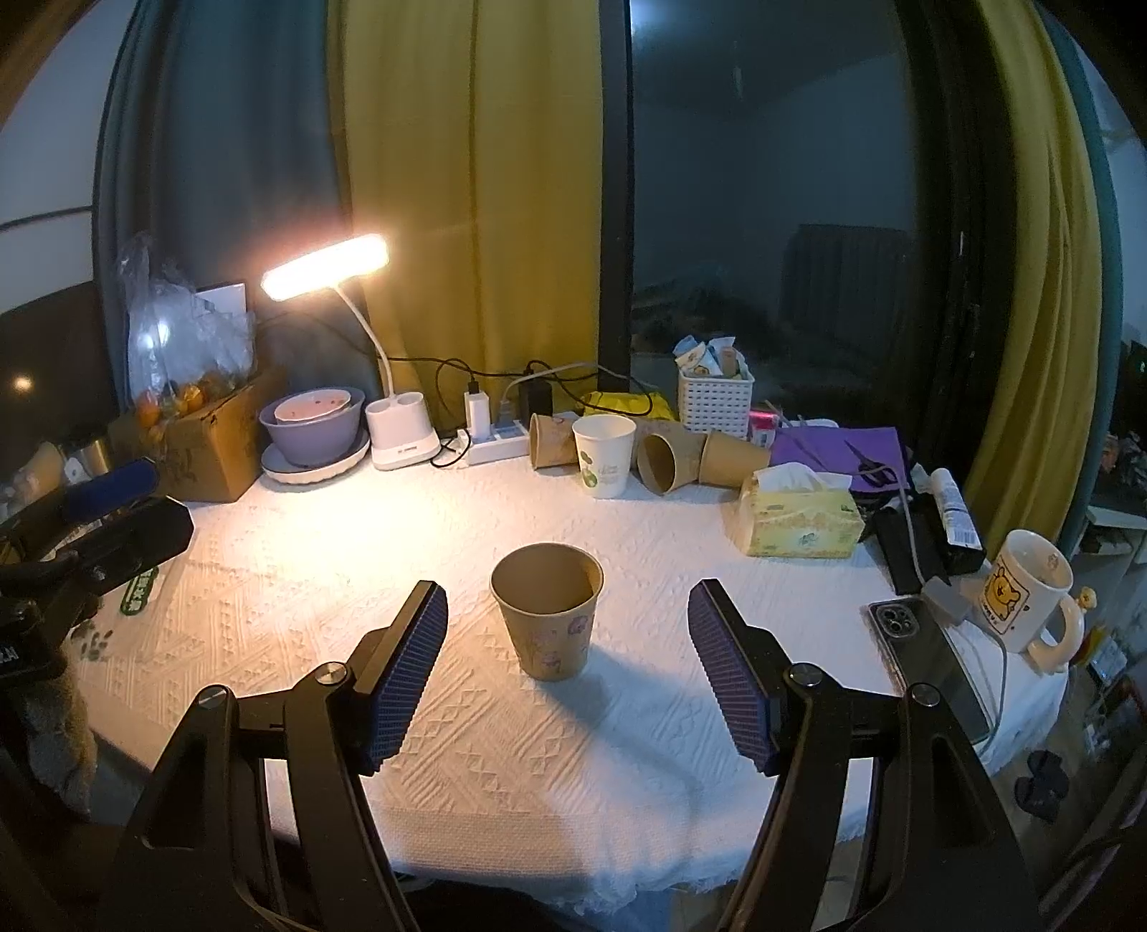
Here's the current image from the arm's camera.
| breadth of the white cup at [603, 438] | 2.3 inches. |
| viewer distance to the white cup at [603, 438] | 18.6 inches. |
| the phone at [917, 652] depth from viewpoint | 10.0 inches. |
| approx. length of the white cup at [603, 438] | 3.9 inches. |
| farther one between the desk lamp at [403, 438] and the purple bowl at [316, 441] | The desk lamp. |
